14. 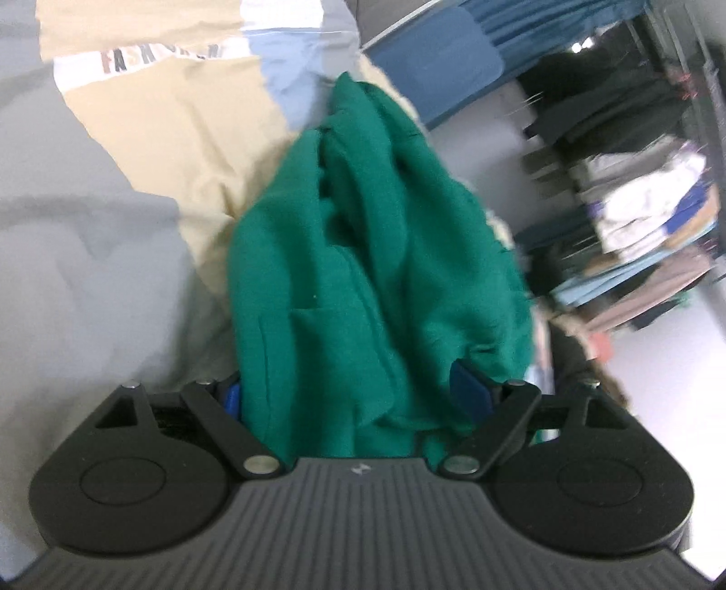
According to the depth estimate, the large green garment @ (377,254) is 0.263 meters from the camera.
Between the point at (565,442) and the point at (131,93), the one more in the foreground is the point at (565,442).
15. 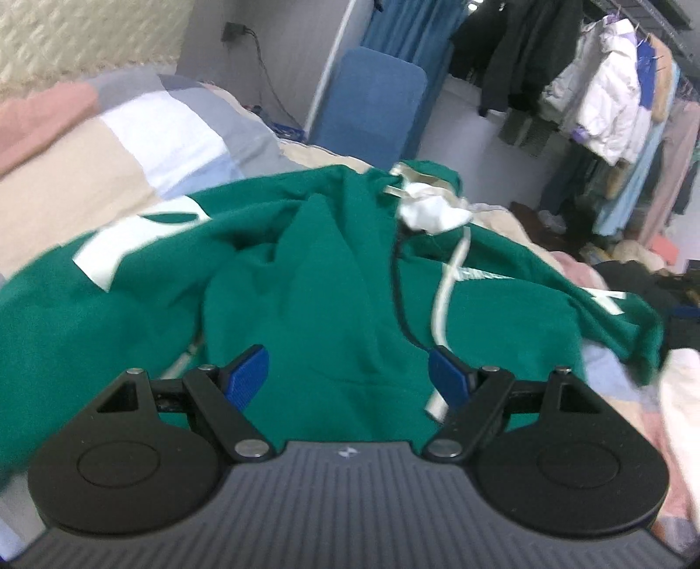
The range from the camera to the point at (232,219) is 0.316 meters.
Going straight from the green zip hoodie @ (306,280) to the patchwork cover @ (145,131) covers 0.367 meters.
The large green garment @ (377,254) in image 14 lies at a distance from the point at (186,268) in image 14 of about 0.147 meters.
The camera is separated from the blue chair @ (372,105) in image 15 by 1.244 meters.
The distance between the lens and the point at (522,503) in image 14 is 0.047 meters.
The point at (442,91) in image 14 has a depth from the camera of 1.191 meters.
